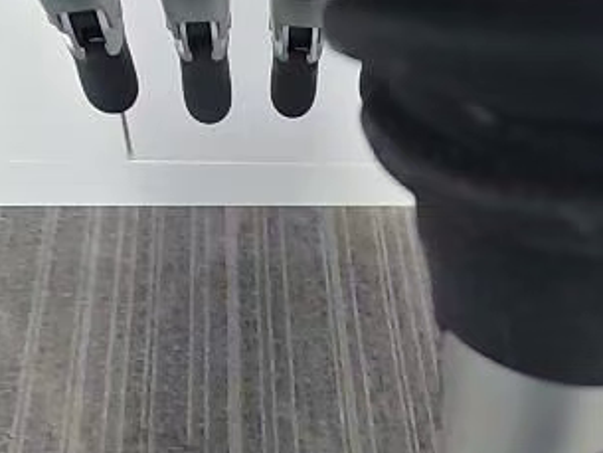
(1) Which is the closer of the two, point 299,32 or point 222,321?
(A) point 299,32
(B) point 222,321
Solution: A
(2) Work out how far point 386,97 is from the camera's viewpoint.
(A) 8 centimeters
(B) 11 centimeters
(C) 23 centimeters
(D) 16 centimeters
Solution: A
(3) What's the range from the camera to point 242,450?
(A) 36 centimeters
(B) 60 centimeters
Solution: B
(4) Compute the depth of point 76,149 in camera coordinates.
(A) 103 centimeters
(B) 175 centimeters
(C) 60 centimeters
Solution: C
